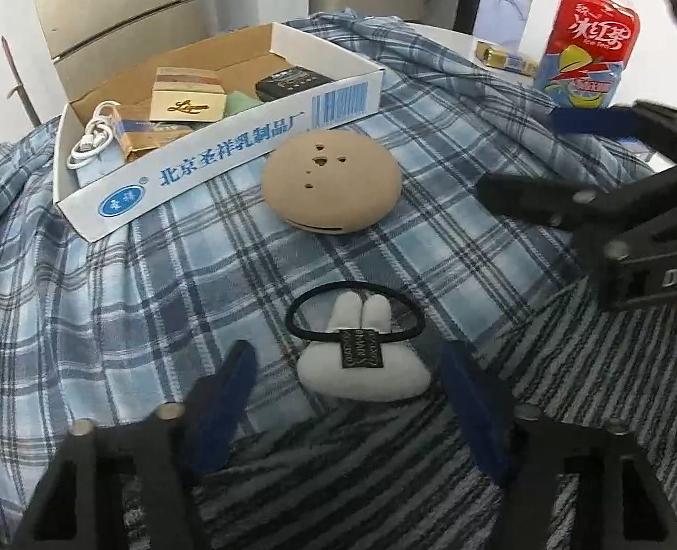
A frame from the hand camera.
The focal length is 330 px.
### For the surface at (493, 360) and the surface at (516, 35), which is farther from the camera? Use a full sentence.
Ranking the surface at (493, 360) and the surface at (516, 35) by depth, the farther comes out as the surface at (516, 35).

### What is the distance between the camera and the surface at (269, 188)? Use a full sentence.
The surface at (269, 188) sits 174 mm from the camera.

### what depth is the surface at (255, 211) at
Use a full sentence.
The z-distance from the camera to the surface at (255, 211) is 184 mm.

### Is it the surface at (275, 32) or the surface at (302, 225) that's farther from the camera? Use a full sentence.
Out of the surface at (275, 32) and the surface at (302, 225), the one further from the camera is the surface at (275, 32).

### How far off is the surface at (493, 360) from the surface at (132, 18)? Use a full sentence.
As the crow flies, the surface at (132, 18) to the surface at (493, 360) is 1180 mm.

### For this image, determine the depth of the surface at (132, 18). Use a full sentence.
Measured from the camera, the surface at (132, 18) is 625 mm away.

### how far is the surface at (255, 211) from the surface at (269, 188) in real life
Use a full sentence.
The straight-line distance between the surface at (269, 188) and the surface at (255, 211) is 18 mm.

